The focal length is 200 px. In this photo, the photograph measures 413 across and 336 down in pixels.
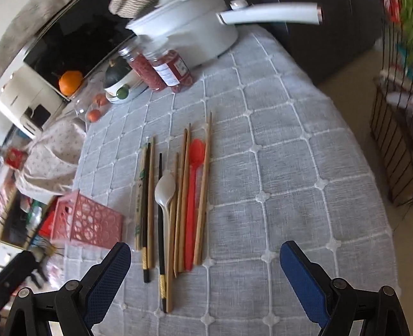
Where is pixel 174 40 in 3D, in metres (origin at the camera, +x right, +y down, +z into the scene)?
(-0.065, -0.265, 0.340)

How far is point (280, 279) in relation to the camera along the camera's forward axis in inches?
6.49

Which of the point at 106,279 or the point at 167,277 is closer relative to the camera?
the point at 106,279

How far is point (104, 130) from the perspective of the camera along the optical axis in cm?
48.5

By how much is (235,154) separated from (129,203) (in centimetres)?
19.3

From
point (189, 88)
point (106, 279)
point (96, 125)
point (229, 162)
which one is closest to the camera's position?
point (106, 279)

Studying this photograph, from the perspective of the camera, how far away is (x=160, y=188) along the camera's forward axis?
0.280m

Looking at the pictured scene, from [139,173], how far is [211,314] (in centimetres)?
25.6

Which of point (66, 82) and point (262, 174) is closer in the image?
point (262, 174)

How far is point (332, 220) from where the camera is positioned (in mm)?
169

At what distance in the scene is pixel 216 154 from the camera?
0.282 metres

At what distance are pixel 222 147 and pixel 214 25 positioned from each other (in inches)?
10.97

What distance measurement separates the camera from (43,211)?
727 millimetres

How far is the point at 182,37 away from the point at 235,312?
1.513 ft

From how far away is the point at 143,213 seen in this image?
284mm

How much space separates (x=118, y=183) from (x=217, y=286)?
264 millimetres

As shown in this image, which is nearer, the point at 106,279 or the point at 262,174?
the point at 106,279

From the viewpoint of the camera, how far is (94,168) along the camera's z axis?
42.1 centimetres

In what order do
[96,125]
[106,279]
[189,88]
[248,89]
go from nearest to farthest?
[106,279] → [248,89] → [189,88] → [96,125]

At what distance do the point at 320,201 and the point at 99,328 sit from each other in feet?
1.278

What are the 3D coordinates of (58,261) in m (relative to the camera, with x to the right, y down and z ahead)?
(-0.815, 0.484, 0.759)

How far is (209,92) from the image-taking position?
360mm

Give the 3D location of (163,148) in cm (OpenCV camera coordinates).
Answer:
(-7.5, -3.6, 33.9)
